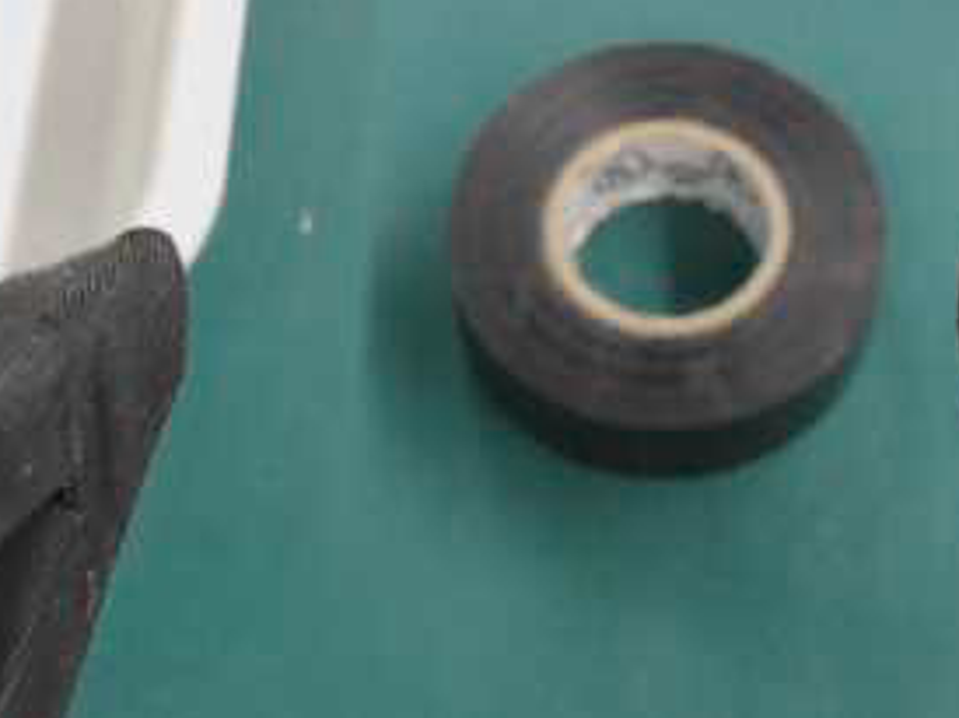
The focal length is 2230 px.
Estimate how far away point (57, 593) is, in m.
0.140
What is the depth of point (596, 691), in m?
0.320
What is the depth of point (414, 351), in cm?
34.6
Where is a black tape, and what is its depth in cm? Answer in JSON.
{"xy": [708, 397], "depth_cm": 32.2}
